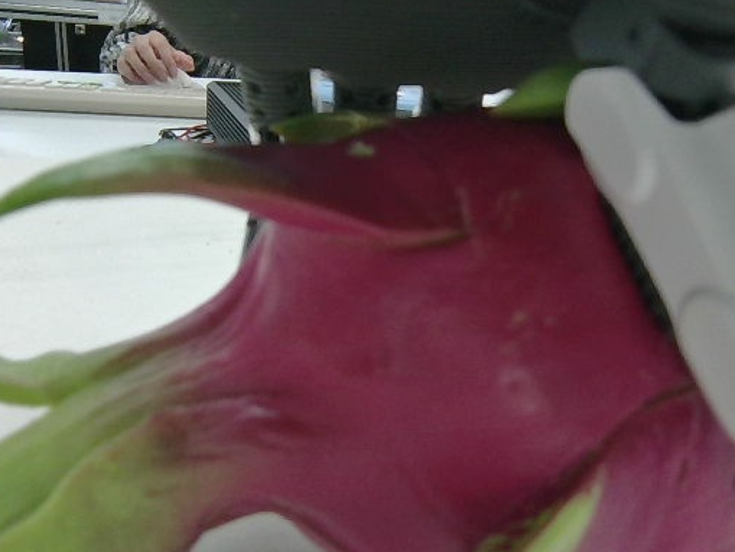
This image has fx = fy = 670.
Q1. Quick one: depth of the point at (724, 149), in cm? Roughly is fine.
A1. 7 cm

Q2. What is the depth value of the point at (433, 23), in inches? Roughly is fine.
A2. 3 in

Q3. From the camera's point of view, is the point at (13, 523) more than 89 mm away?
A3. yes

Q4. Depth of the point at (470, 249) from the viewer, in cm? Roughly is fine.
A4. 9 cm

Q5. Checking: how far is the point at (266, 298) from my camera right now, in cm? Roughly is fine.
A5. 11 cm

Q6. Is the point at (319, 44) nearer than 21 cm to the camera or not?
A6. yes

